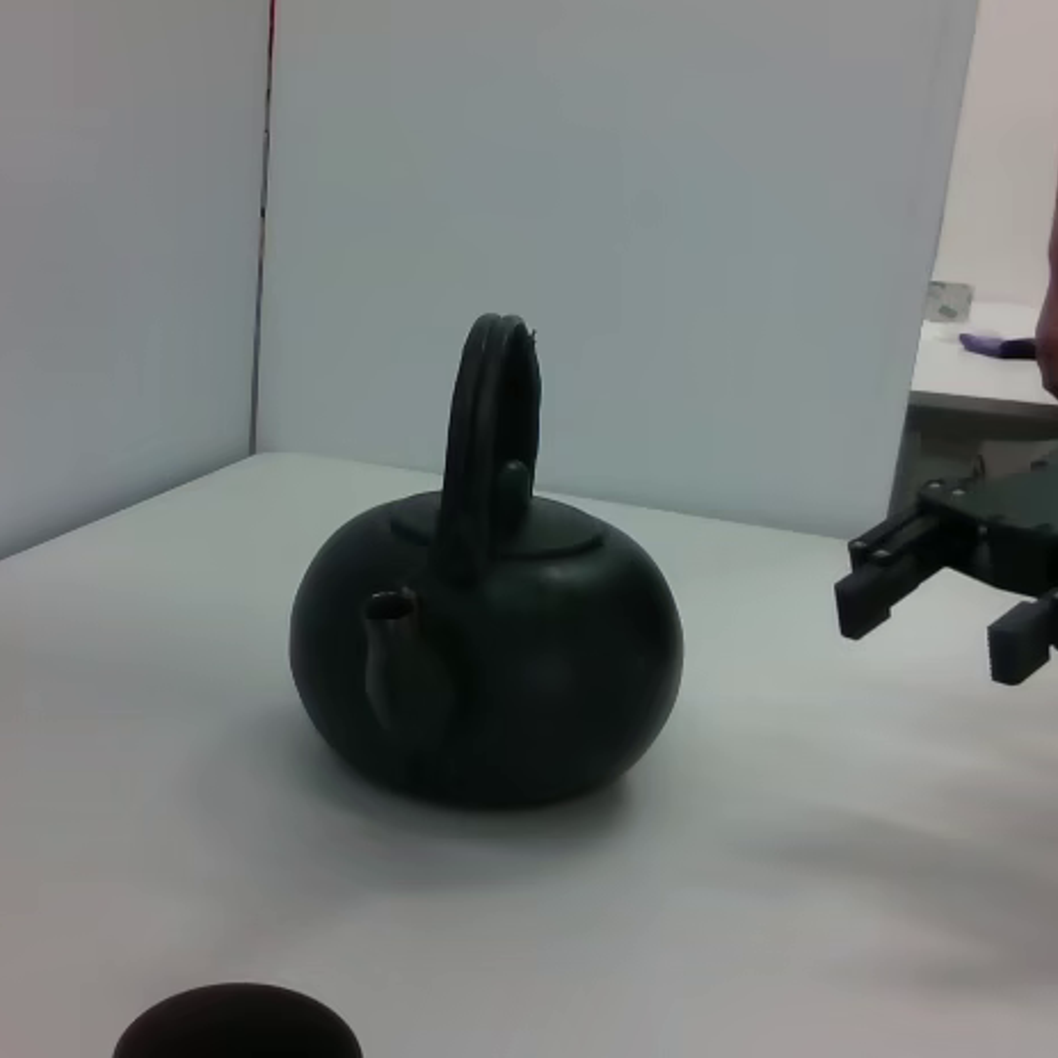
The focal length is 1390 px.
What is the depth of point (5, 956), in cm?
37.1
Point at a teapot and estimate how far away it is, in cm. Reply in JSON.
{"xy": [494, 645], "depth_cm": 42.1}
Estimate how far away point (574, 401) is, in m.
0.865
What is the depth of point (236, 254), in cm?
87.4
